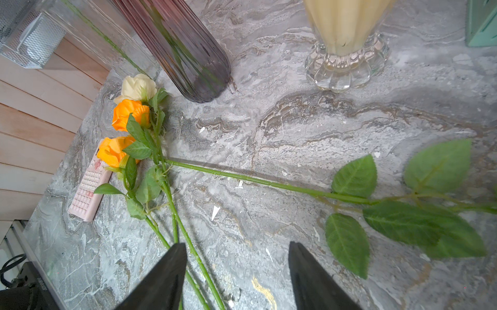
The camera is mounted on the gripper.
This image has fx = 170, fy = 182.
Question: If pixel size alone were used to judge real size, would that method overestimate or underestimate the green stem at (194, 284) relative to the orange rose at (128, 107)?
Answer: overestimate

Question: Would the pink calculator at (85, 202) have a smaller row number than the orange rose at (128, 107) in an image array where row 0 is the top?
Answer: no

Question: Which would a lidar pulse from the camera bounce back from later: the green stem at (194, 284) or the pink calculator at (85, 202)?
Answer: the pink calculator

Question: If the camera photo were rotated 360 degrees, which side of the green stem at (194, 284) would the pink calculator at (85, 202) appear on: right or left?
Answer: left

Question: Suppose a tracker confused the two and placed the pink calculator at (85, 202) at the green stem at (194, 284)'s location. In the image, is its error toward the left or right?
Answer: right

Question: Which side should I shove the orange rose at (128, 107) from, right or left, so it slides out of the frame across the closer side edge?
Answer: right

